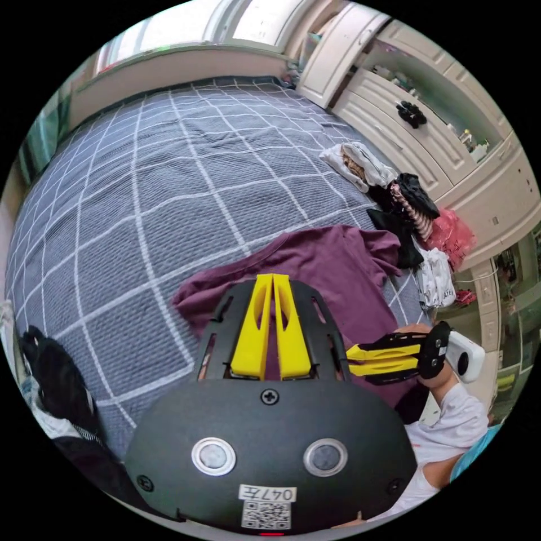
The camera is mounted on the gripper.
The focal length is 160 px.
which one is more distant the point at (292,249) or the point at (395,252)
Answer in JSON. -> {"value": "point at (395,252)"}
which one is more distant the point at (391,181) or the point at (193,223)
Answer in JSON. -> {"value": "point at (391,181)"}
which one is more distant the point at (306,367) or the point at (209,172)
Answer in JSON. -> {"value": "point at (209,172)"}
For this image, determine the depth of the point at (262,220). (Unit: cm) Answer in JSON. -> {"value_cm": 34.6}
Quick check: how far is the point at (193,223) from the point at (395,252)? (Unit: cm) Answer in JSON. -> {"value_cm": 55.3}
